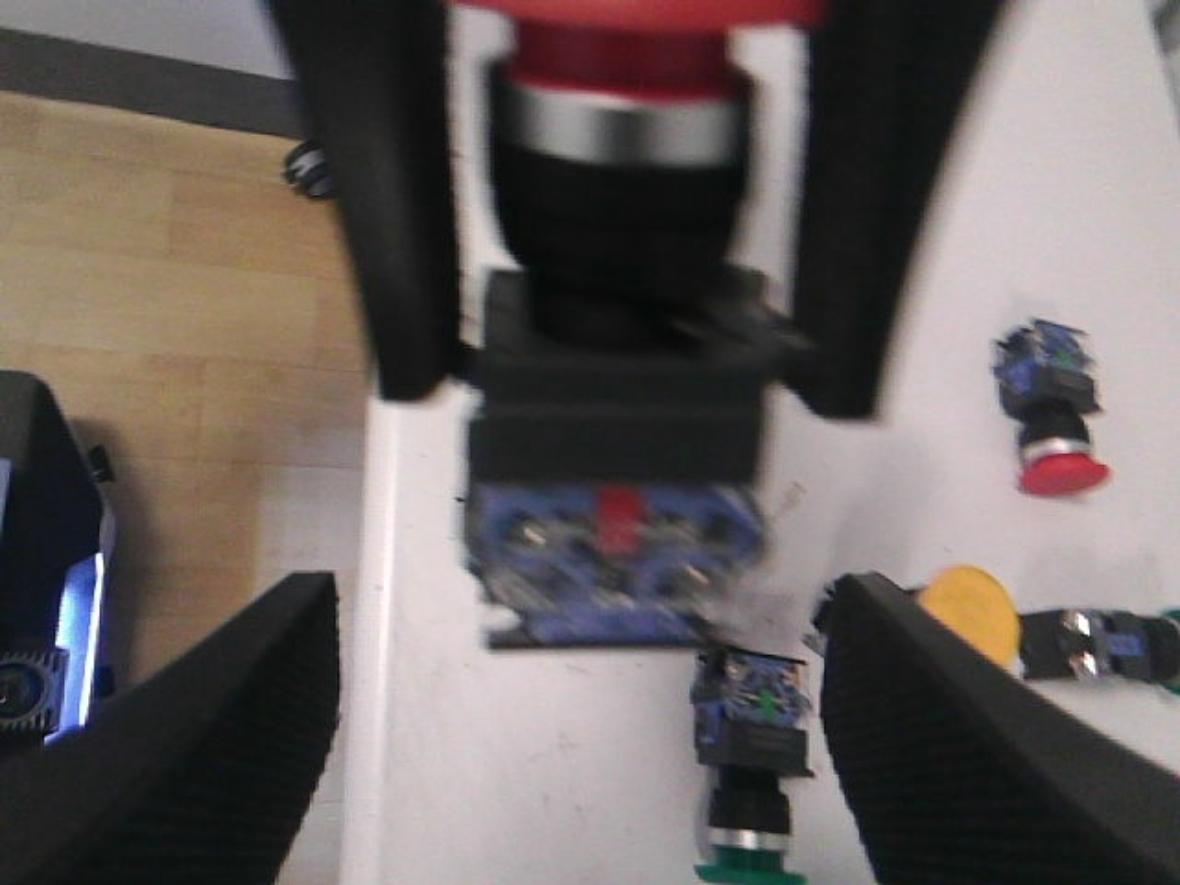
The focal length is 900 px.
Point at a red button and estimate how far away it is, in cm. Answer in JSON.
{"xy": [1059, 474], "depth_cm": 41.3}
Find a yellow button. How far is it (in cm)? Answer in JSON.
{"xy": [965, 598], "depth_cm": 37.1}
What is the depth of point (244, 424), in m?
1.04
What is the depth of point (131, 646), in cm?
95.0
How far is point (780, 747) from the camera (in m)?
0.33
